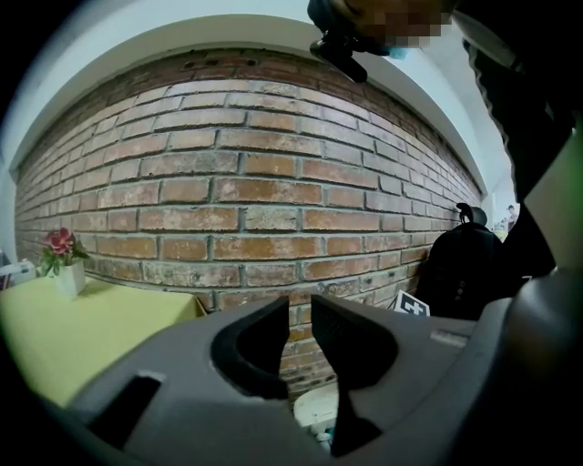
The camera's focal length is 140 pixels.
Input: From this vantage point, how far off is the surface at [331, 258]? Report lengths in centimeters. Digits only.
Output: 32.2
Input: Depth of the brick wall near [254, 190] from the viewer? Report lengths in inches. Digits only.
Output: 10.5
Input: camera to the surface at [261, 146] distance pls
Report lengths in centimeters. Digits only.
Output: 26.3
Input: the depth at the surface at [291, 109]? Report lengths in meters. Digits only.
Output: 0.274
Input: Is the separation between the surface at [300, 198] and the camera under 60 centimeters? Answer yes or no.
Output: Yes
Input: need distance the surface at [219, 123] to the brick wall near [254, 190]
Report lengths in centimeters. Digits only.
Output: 18.0
